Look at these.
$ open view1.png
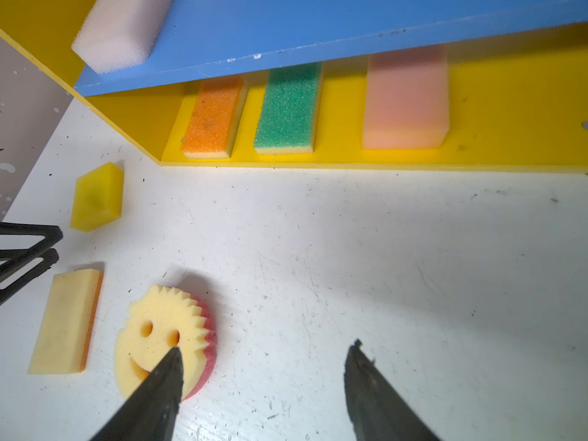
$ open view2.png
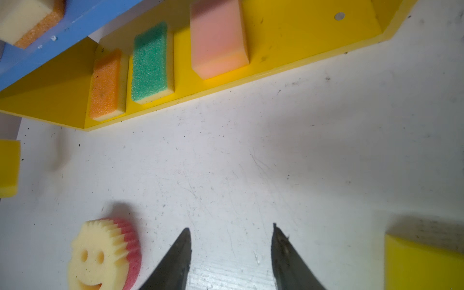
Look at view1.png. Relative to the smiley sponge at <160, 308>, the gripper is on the right.
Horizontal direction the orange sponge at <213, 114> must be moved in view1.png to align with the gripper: right.
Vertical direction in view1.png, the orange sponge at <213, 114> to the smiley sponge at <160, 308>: down.
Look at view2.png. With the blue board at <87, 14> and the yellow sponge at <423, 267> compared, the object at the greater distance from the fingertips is the blue board.
